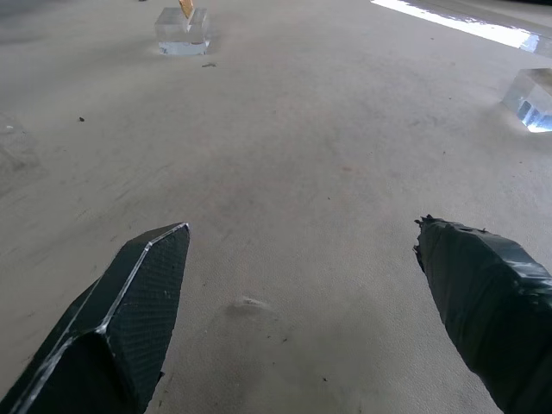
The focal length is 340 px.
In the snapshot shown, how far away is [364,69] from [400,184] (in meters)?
0.123

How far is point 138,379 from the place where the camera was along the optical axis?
0.212 feet

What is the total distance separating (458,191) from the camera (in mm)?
158

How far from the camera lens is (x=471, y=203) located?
0.501 ft

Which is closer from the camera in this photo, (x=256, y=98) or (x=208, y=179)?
(x=208, y=179)

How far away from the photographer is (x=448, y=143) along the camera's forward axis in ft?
0.608

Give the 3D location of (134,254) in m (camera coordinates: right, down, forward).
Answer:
(-0.030, 0.010, 0.075)

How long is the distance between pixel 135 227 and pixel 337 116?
0.129 meters

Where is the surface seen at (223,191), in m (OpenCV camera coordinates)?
(-0.021, -0.008, 0.157)

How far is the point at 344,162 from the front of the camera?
0.563 feet

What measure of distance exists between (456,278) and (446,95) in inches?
7.28

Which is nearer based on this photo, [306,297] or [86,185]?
[306,297]

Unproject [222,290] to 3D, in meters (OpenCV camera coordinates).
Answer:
(-0.017, 0.029, 0.121)

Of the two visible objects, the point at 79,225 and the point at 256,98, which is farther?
the point at 256,98

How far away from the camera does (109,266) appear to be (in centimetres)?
7.1

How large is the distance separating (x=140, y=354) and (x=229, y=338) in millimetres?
46

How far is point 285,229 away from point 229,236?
0.023m

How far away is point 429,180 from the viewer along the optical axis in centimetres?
16.3

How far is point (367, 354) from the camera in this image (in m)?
0.105

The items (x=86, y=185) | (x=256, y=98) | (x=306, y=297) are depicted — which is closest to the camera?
(x=306, y=297)

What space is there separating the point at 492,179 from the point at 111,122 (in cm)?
20.3

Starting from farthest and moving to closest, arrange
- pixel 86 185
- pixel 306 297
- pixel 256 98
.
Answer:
pixel 256 98
pixel 86 185
pixel 306 297

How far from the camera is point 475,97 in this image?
22.3 cm
